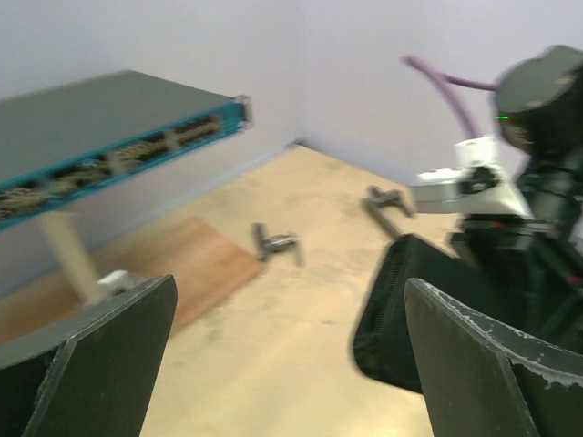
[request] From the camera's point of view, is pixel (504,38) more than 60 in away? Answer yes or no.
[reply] no
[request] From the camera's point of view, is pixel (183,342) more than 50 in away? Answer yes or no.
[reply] no
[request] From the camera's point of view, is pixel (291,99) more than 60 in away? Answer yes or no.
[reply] no
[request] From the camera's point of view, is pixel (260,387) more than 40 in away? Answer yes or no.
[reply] no
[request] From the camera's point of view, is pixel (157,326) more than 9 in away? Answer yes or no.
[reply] no
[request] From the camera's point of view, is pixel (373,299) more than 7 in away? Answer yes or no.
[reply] yes
